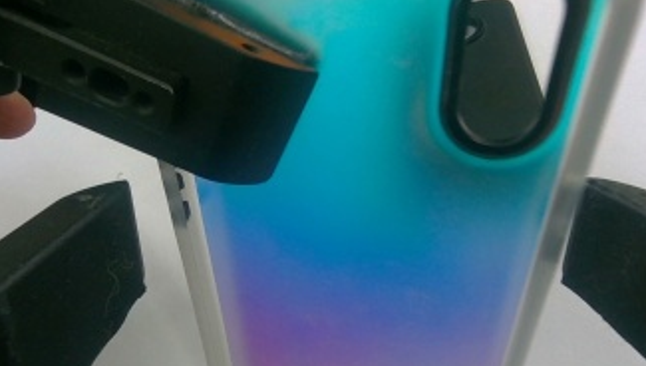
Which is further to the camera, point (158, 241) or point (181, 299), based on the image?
point (158, 241)

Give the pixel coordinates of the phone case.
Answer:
[378,263]

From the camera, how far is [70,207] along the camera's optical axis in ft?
0.233

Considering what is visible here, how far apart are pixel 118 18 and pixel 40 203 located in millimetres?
303

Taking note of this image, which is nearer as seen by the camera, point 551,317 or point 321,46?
point 321,46

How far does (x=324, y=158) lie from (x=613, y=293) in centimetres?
5.9

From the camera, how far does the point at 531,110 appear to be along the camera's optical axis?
24.3 cm

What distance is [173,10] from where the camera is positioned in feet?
0.211

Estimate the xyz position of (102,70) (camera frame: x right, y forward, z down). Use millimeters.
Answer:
(-32, 64, -17)

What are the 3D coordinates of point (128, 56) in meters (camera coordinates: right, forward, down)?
(-0.028, 0.063, -0.018)

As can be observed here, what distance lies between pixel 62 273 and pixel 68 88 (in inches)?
1.07

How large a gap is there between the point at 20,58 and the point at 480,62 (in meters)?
0.263

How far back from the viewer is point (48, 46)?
61mm

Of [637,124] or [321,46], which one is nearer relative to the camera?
[321,46]

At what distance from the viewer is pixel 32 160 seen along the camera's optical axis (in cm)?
34.1

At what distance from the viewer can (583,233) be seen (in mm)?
84

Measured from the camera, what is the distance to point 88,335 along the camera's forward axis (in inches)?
2.68

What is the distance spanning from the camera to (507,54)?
27.5cm
